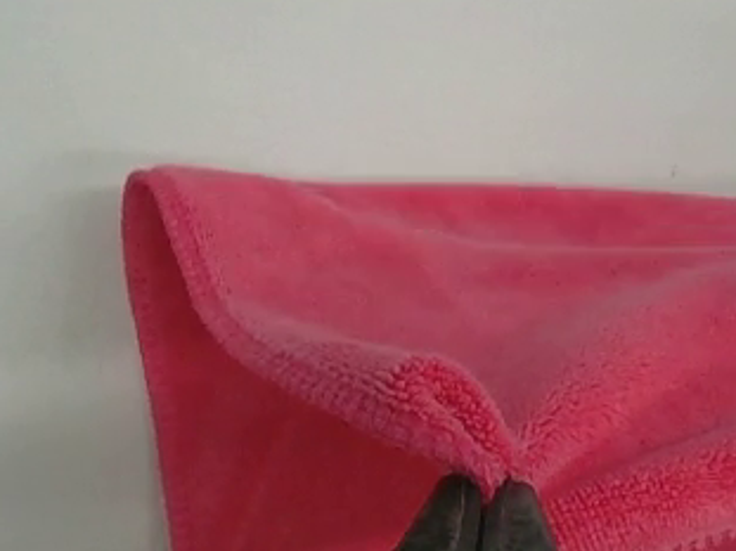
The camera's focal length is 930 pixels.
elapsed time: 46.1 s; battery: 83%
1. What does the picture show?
A dark gripper pinches the edge of a folded pinkish-red towel on a plain, pale surface.
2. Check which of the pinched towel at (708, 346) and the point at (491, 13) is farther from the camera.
The point at (491, 13)
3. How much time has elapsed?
The elapsed time is 46.1 s.
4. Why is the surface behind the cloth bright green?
It isn't green; it's a pale greyish white.
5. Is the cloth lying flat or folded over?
Folded over and bunched up
